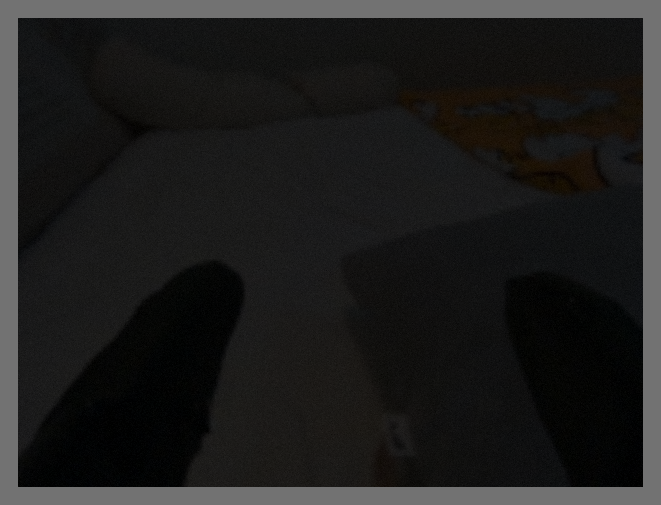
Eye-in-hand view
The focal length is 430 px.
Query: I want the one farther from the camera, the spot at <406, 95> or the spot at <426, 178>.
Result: the spot at <406, 95>
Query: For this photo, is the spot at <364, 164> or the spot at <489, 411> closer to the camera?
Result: the spot at <489, 411>
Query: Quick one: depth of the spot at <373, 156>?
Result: 81.7 centimeters
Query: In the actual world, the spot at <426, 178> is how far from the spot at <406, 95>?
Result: 50.4 centimeters
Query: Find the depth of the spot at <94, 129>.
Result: 83.1 centimeters
